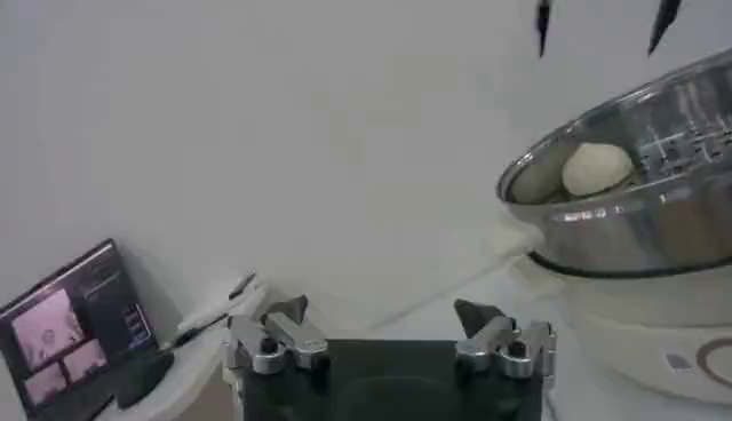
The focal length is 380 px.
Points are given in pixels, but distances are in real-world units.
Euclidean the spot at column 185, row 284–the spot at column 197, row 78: 250 mm
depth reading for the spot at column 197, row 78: 436 mm
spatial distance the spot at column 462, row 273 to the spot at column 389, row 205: 131 mm
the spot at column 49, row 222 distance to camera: 453 mm
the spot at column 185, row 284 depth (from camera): 471 mm
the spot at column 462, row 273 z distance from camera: 487 mm
